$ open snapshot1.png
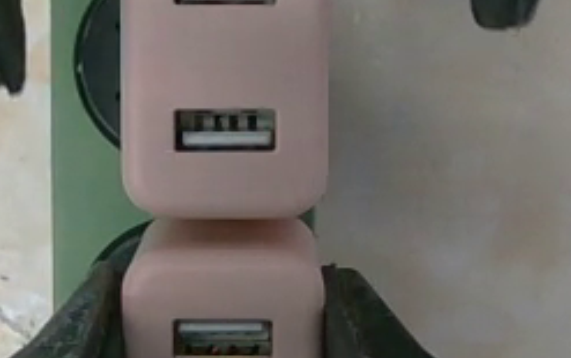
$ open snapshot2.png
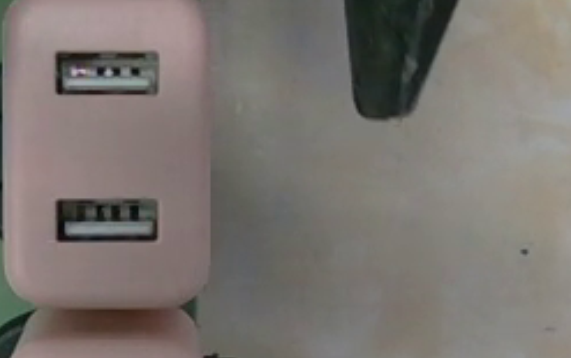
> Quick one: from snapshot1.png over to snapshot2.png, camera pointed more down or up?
up
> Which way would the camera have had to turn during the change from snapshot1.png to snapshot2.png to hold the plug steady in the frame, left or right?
left
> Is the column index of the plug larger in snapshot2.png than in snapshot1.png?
no
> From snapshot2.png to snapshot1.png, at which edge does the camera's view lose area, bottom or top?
top
